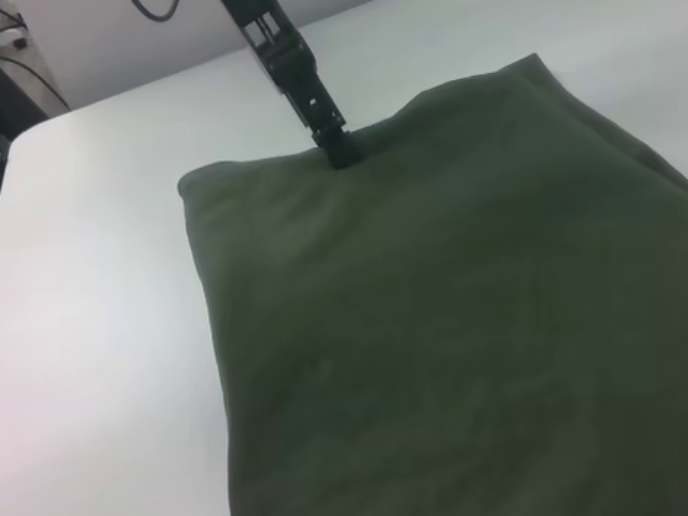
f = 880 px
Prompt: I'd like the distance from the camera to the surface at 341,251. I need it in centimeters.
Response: 43.5 centimeters.

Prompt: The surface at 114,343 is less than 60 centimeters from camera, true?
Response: Yes.

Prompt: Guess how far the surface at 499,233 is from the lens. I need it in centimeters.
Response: It's about 41.1 centimeters away.

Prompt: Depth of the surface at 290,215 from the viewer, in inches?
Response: It's about 18.7 inches away.

